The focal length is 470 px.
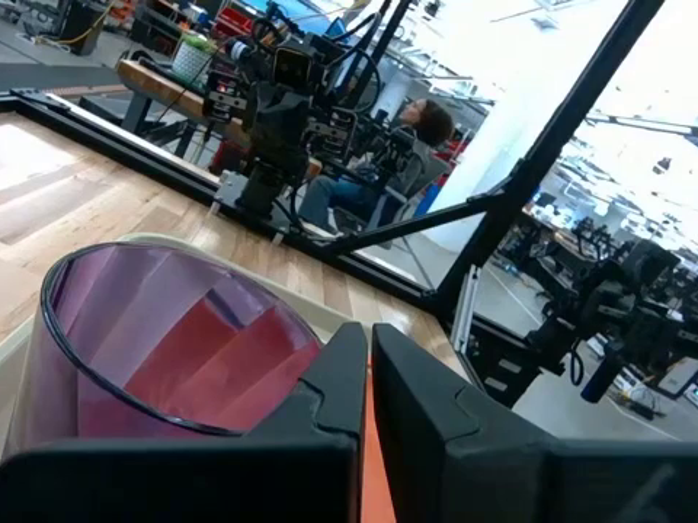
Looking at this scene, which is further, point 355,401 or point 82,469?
point 355,401

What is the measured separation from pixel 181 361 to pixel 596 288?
2.731 feet

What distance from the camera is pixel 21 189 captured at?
486mm

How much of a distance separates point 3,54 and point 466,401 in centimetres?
498.0

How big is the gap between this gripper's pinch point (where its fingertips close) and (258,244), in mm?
616

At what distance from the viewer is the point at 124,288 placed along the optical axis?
0.17 metres

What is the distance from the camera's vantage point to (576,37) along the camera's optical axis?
15.157 feet

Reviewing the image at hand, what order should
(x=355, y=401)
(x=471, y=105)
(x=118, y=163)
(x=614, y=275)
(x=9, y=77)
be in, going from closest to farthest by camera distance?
(x=355, y=401), (x=118, y=163), (x=614, y=275), (x=9, y=77), (x=471, y=105)

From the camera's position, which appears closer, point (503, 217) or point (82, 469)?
point (82, 469)

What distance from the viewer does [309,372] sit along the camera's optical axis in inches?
3.08

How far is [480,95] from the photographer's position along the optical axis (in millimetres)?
5130

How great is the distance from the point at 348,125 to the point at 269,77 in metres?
0.13

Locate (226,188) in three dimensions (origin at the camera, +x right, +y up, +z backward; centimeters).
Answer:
(-20.1, 12.0, -76.5)

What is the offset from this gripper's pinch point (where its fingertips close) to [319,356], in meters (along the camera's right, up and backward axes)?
(-0.012, 0.003, 0.025)

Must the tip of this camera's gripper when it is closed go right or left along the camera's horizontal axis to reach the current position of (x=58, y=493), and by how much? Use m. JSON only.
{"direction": "left", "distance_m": 0.029}

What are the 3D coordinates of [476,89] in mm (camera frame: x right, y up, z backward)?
(1376, 1867, -5141)

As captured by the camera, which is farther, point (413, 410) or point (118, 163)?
point (118, 163)

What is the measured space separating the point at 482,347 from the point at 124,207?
635 mm

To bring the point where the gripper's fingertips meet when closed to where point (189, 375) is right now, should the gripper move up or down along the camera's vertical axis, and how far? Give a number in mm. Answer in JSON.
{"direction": "down", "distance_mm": 24}

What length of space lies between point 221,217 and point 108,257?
1.914 feet

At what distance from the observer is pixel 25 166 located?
53.6 cm

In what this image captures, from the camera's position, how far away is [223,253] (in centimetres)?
60.8

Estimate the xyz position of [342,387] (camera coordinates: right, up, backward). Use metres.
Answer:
(-0.001, -0.019, -0.073)

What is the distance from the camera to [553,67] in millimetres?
4751

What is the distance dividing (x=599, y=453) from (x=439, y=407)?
0.03 meters

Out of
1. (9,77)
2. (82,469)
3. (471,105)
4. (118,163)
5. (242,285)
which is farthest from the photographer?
(471,105)

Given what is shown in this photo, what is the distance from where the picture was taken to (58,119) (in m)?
0.68
